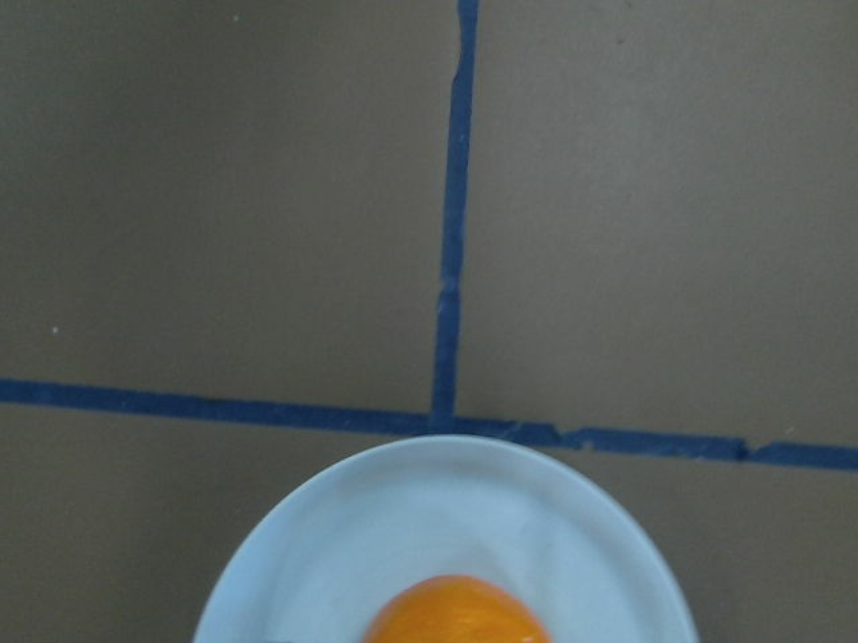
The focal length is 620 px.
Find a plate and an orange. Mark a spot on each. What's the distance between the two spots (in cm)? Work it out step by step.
Plate: at (406, 512), depth: about 24.7 cm
Orange: at (445, 608), depth: about 24.0 cm
Gap across the image: about 3.8 cm
Depth gap = 24.7 - 24.0 = 0.7 cm
Total distance = sqrt(gap across the image^2 + depth gap^2) = sqrt(3.8^2 + 0.7^2) = 3.9 cm
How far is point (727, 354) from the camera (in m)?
0.27
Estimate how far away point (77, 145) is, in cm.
28.5
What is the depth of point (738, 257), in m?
0.28
